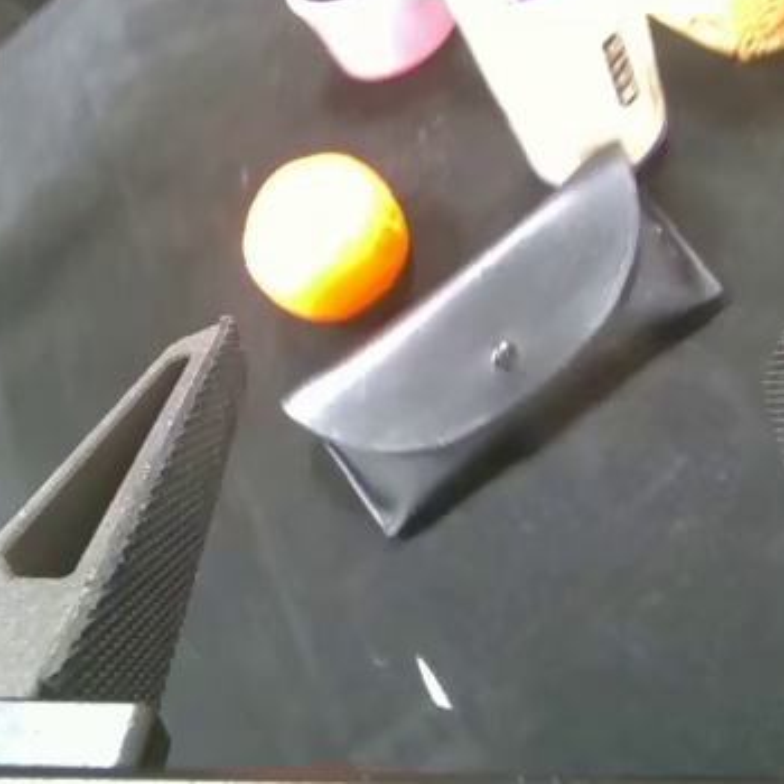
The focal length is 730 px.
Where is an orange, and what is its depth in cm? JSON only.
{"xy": [328, 234], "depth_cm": 31.8}
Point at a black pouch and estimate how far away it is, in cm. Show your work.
Position in the image: (592, 281)
Endpoints: (453, 280), (550, 403)
Apparent size = sqrt((550 - 453)^2 + (403 - 280)^2) = 157 px
Actual size ≈ 6.3 cm
Distance from the camera = focal length * actual size / apparent size = 730 * 6.3 / 157 = 29.3 cm
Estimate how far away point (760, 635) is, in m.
0.229
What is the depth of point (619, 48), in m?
0.261
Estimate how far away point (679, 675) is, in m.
0.234
